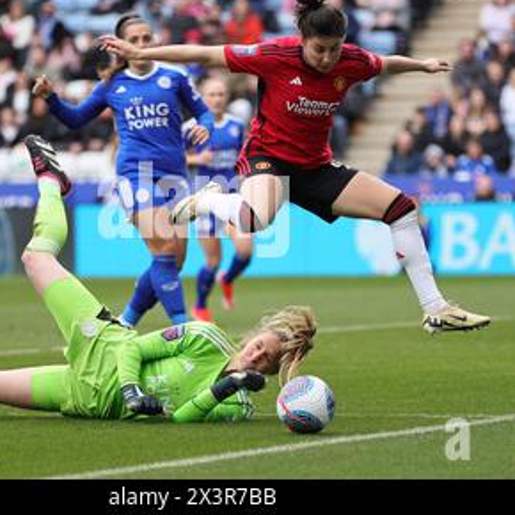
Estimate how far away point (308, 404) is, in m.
9.773
